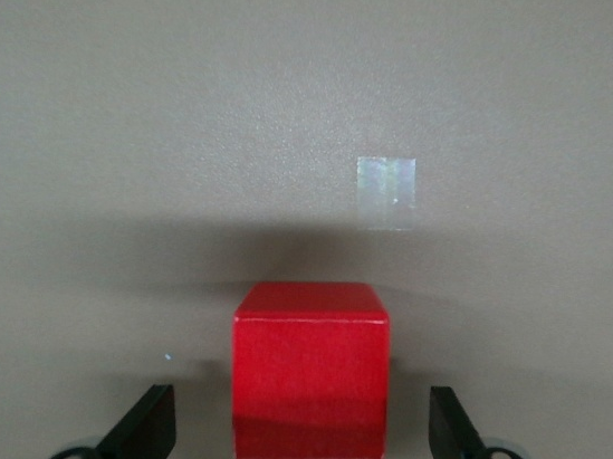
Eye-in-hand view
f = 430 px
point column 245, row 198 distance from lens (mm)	179
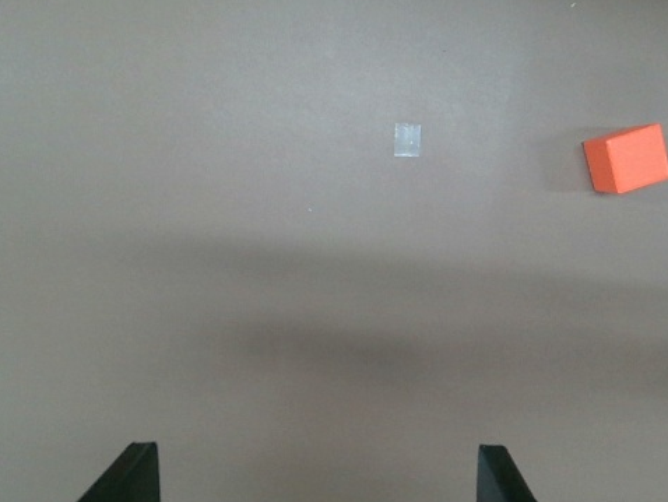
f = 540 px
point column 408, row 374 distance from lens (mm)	543
